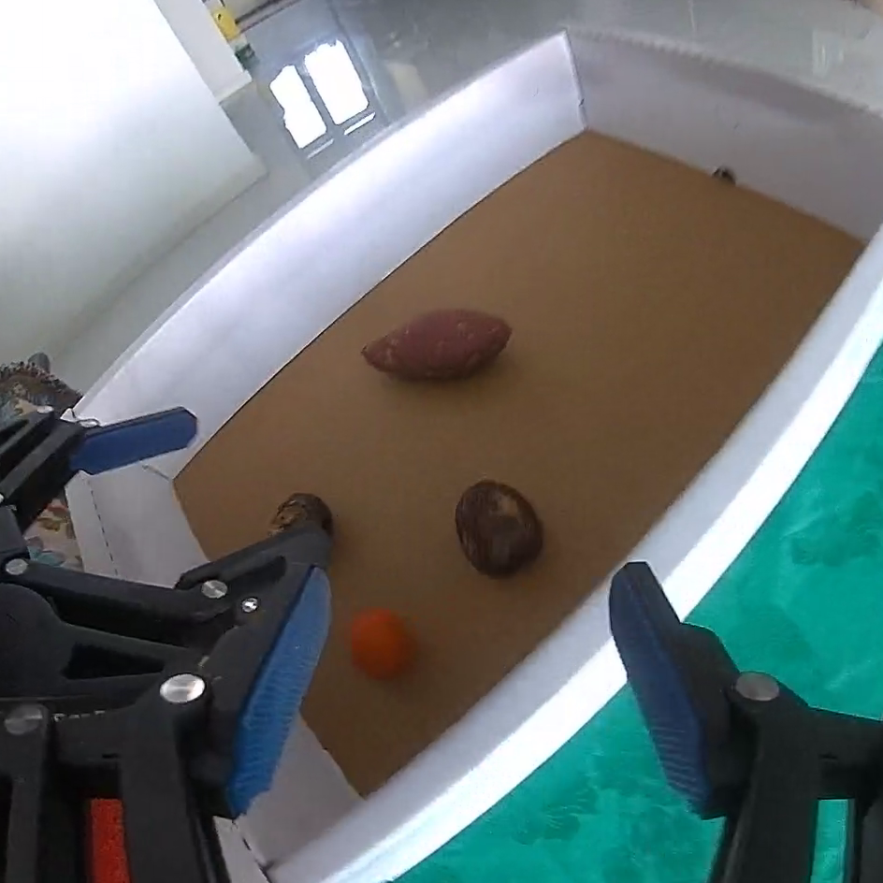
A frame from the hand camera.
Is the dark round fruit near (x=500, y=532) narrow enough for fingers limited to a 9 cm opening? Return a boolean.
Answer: true
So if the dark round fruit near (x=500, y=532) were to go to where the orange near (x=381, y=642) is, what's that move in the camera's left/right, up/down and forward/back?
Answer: 5.3 cm left; 5.0 cm down; 0.4 cm back
